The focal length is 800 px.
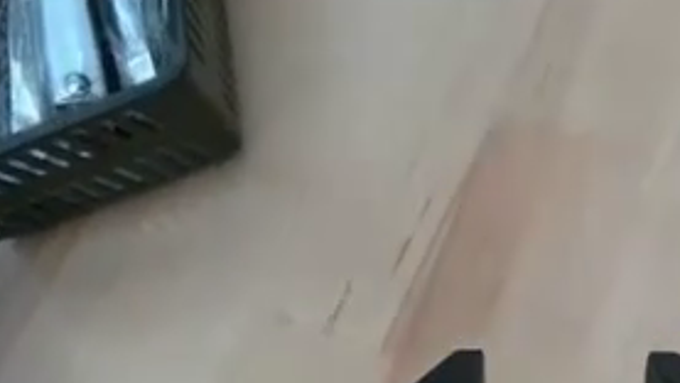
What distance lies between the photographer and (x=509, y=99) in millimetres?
220

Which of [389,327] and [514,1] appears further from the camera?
[514,1]

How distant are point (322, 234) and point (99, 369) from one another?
73 mm

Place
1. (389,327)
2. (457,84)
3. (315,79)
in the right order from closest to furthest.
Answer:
1. (389,327)
2. (457,84)
3. (315,79)

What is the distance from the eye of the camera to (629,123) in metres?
0.202

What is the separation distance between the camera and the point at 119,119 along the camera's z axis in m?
0.206

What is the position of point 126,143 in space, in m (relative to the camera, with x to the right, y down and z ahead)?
(-0.053, -0.012, 0.219)

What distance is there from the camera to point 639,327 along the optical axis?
178mm

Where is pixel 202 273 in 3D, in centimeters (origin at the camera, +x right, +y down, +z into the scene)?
(-3.7, 2.4, 23.4)

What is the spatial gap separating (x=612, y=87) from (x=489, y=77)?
35 millimetres

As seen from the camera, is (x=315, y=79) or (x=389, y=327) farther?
(x=315, y=79)

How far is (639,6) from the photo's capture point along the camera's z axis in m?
0.216

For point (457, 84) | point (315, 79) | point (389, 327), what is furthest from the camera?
point (315, 79)

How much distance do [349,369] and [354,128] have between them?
71 millimetres

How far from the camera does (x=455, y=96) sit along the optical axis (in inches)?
8.94

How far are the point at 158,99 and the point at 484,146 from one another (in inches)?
3.27

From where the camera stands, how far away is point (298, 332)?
21.4 centimetres

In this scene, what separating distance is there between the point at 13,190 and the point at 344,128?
0.088m

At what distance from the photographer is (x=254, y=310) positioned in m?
0.222

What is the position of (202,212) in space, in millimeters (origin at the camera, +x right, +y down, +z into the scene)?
(-38, 7, 244)

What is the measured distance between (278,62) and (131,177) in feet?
0.185

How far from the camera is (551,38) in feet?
0.733
